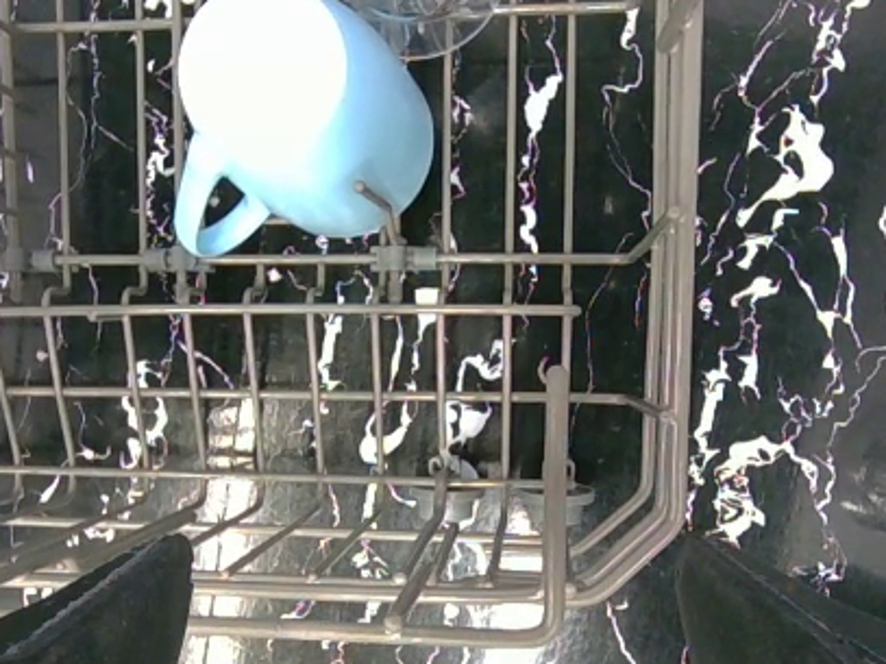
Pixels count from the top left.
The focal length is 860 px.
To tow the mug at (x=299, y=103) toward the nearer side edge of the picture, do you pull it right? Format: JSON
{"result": "no"}
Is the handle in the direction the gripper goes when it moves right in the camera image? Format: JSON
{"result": "no"}
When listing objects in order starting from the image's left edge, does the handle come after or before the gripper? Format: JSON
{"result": "before"}
